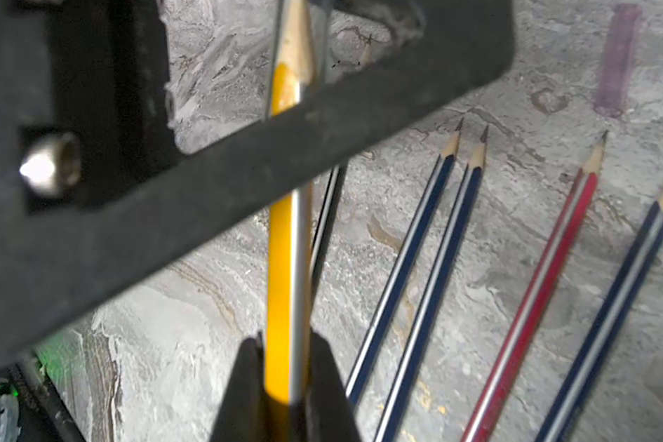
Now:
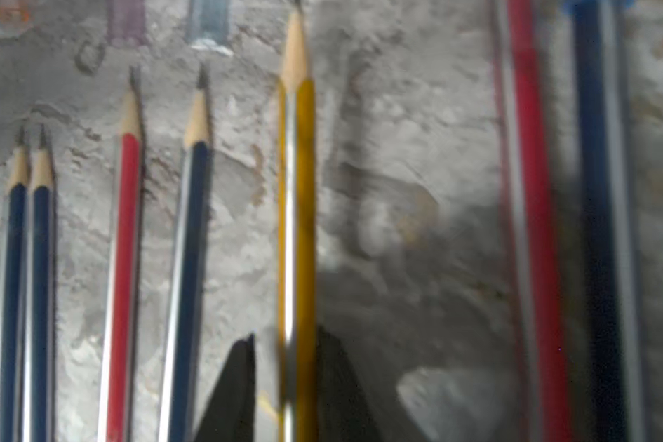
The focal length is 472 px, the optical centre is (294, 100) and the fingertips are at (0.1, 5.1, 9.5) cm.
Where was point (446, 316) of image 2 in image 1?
out of view
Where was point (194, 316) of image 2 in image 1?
[621, 323]
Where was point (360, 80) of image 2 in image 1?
out of view
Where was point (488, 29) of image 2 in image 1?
out of view
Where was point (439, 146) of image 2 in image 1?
out of view
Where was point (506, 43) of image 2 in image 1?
out of view
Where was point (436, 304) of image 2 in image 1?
out of view
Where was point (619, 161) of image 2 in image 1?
out of view
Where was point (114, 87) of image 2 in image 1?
[570, 132]
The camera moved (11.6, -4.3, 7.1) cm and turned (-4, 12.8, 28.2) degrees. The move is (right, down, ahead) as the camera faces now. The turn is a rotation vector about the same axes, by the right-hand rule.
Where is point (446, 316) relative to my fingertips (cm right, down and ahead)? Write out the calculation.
In image 1: out of view, so can't triangulate
Depth by eye ≈ 8.8 cm
Right of the camera ≈ 2.8 cm
Down from the camera ≈ 3.7 cm
Offset = (right, down, depth) - fingertips = (2.8, 3.7, 8.8) - (0.1, 5.1, 9.5) = (2.7, -1.4, -0.7) cm
Would closing now pinch that exact spot? maybe
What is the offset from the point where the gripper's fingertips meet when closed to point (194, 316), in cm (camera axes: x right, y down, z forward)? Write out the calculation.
In image 1: (621, 323)
Lens distortion: small
Corrected for the turn = (621, 323) rotated by (4, -12.8, -28.2) degrees = (530, 130)
Shift in x = 530 - 194 = 336 px
Pixels from centre = 530 - 294 = 236 px
Depth = (focal length · move right - pixels from centre · move ahead) / shift = (472 · 11.6 - 236 · 7.1) / 336 = (5475.2 - 1675.6) / 336 = 3799.6 / 336 = 11.3 cm
Right of the camera ≈ -2.4 cm
Down from the camera ≈ 4.8 cm
Offset = (right, down, depth) - fingertips = (-2.4, 4.8, 11.3) - (0.1, 5.1, 9.5) = (-2.5, -0.3, 1.8) cm
Would closing now pinch that exact spot? no
